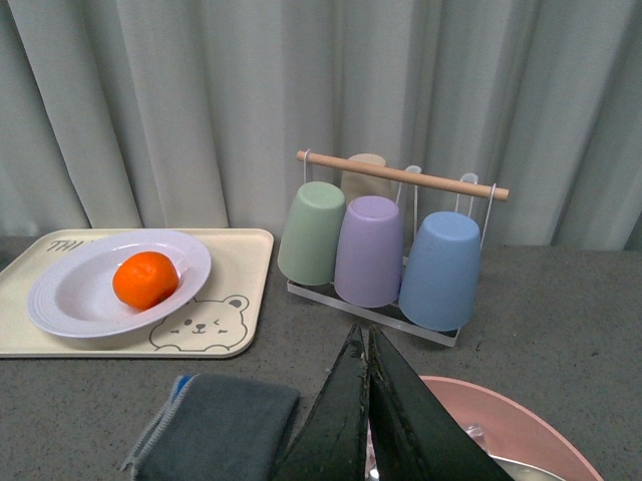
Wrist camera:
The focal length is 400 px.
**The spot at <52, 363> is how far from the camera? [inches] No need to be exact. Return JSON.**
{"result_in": 18}

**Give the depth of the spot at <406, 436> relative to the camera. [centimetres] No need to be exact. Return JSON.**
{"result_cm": 7}

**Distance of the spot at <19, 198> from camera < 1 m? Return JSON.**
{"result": true}

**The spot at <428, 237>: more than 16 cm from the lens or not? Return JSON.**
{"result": true}

